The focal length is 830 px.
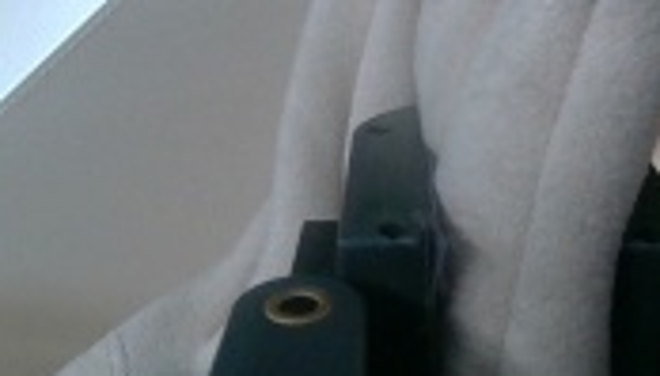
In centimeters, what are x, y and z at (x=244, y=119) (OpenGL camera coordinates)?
(-3.0, 2.5, -29.8)

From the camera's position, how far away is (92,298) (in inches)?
11.46

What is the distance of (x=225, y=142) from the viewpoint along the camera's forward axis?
298 mm

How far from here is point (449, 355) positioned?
8.1 centimetres

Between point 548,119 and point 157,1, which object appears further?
point 157,1

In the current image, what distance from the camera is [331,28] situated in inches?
5.22

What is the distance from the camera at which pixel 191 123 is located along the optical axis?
0.286m

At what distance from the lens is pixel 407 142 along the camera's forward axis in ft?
0.313

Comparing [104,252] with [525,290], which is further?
[104,252]

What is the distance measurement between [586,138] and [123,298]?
0.245 m

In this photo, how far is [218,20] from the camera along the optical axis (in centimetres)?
27.6

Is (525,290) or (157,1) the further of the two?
(157,1)

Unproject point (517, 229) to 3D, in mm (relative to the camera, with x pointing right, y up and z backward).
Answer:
(18, -4, -78)

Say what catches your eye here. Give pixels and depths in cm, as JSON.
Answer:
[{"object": "glove", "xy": [513, 70], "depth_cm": 8.1}]

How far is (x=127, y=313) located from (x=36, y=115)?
84 mm

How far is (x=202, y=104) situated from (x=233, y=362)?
226mm

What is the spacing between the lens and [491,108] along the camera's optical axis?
82 mm
